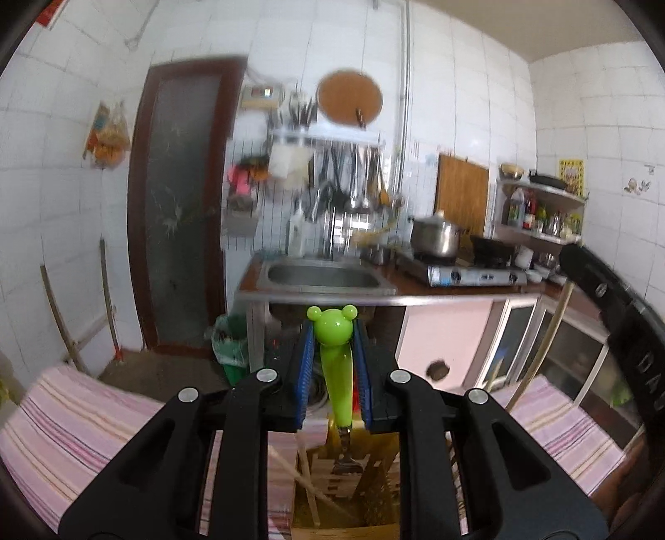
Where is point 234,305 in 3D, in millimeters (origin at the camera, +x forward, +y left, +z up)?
(1408, 569, -237)

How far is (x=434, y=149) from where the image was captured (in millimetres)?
1380

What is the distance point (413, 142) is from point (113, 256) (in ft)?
6.526

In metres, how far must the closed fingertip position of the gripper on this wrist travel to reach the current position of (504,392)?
0.481

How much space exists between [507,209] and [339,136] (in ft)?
4.221

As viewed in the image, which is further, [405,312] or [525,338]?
[525,338]

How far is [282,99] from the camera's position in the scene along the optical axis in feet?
3.731

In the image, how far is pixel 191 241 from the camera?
1292 mm

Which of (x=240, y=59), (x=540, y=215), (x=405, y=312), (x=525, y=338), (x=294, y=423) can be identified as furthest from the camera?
(x=540, y=215)

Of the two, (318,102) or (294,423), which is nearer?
(294,423)

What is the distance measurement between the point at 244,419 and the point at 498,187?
2018 millimetres

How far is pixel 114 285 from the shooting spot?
48.44 inches

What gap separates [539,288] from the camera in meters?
1.179

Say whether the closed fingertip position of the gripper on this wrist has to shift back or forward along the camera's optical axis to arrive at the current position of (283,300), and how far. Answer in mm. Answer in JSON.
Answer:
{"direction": "forward", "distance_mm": 691}

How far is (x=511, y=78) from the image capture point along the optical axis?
1.330m

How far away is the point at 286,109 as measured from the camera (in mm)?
1155

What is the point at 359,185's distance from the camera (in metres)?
1.288

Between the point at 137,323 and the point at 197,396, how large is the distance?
183.2cm

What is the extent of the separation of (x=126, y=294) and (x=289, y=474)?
1.649 metres

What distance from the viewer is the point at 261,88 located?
43.16 inches

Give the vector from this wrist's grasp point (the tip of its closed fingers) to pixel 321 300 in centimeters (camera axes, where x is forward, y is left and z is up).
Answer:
(71.2, 3.6, -8.2)

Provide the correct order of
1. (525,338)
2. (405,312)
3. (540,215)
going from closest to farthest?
(405,312)
(525,338)
(540,215)

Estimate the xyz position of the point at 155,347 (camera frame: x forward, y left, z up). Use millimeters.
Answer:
(1404, 1225, -571)

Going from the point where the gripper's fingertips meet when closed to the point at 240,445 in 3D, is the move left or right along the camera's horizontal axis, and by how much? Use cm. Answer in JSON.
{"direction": "left", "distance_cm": 2.1}

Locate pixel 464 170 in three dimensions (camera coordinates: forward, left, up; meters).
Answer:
(1.433, -0.861, 0.616)

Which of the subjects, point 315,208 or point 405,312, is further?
point 315,208

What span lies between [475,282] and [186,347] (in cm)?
173.7
